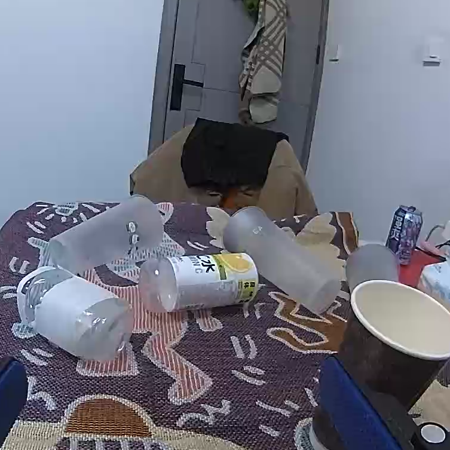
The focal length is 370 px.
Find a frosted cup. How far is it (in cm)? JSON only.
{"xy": [289, 265], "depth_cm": 47.2}
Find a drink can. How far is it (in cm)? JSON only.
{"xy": [405, 227], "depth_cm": 62.1}
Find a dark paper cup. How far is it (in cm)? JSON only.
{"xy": [409, 332], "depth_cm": 23.0}
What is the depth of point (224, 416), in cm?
28.3
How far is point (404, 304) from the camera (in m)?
0.236
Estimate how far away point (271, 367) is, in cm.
34.9
